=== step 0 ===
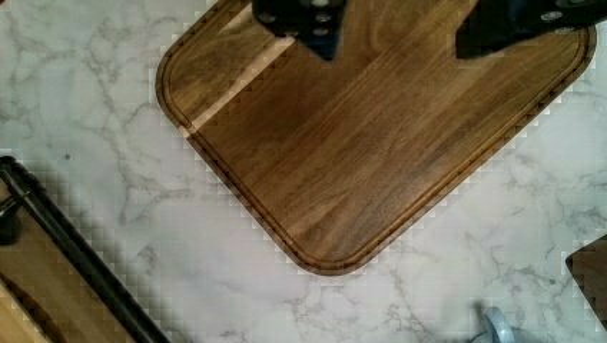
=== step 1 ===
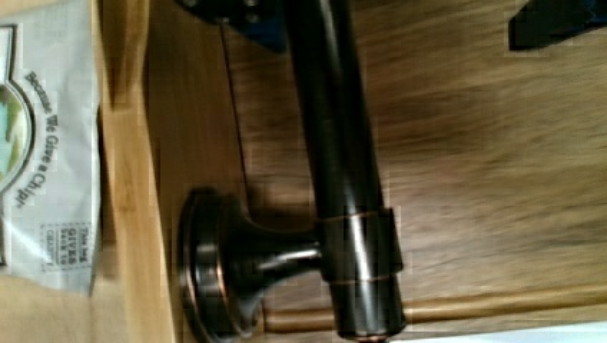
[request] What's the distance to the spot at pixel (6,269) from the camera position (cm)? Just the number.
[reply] 20.9
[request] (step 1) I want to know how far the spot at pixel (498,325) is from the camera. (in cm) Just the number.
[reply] 19.2
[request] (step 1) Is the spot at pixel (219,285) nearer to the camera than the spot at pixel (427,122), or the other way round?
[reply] spot at pixel (219,285)
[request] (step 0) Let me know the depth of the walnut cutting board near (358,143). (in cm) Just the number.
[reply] 45.6
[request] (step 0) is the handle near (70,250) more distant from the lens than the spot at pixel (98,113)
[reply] no
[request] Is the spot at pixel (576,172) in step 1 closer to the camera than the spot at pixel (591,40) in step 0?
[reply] yes
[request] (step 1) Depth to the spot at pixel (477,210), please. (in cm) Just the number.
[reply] 19.8
